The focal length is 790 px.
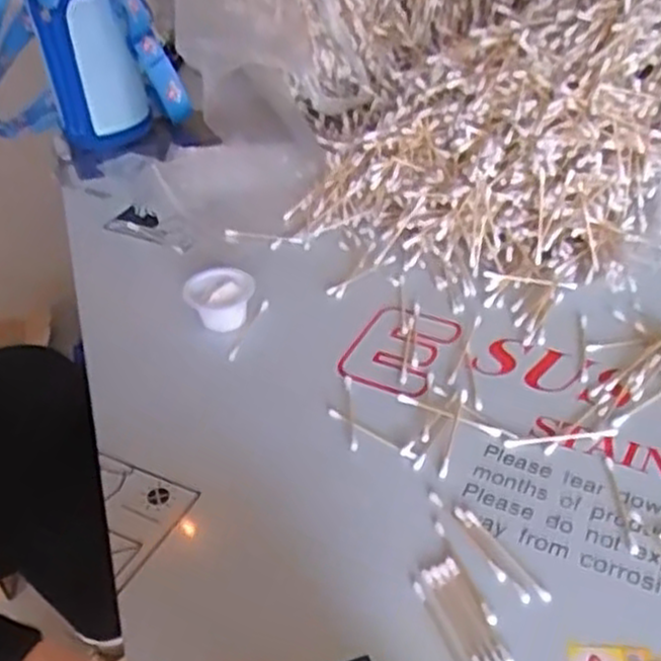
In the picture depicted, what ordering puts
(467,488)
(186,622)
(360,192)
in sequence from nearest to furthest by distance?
(186,622) → (467,488) → (360,192)

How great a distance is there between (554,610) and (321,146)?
1.664 feet

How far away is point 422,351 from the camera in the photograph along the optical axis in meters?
0.593

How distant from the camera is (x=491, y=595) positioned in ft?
1.378

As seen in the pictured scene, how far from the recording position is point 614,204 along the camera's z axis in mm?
631

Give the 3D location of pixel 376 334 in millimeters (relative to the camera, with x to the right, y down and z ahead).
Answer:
(35, 5, 612)

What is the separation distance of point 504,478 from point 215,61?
0.504m

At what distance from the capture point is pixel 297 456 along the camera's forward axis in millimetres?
514

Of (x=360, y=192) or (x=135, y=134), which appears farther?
(x=135, y=134)

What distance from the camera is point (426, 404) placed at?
53.7 centimetres

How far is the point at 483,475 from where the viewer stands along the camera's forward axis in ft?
1.619

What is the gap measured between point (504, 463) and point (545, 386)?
8.2 cm

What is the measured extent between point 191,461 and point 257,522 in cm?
6.9

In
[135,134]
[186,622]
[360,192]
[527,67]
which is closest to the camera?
[186,622]

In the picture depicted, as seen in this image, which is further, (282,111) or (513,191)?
(282,111)

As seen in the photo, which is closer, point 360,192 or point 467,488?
point 467,488

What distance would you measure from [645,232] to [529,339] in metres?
0.130

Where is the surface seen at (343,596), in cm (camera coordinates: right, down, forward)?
(0.7, 15.0, 42.8)

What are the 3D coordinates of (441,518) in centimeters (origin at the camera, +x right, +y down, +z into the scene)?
(6.7, 11.4, 46.4)

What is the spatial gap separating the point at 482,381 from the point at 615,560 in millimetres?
167

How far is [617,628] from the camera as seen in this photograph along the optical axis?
0.400 meters

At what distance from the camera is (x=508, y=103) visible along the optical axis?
0.635 meters

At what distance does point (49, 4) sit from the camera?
31.15 inches
